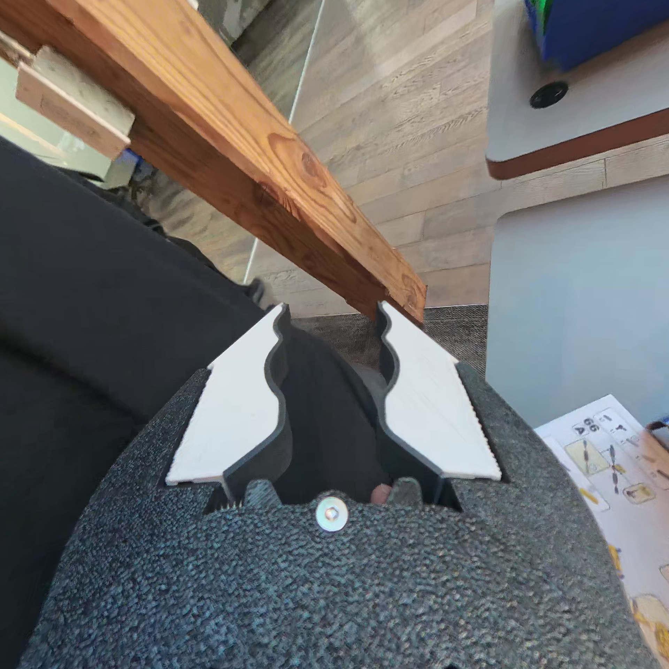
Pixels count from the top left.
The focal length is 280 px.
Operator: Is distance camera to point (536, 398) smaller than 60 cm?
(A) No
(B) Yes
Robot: B
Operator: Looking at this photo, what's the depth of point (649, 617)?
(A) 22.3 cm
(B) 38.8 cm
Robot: A
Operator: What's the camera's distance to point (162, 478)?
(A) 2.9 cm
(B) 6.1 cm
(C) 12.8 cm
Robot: B
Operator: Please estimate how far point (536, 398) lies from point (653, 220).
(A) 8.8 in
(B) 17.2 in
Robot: A
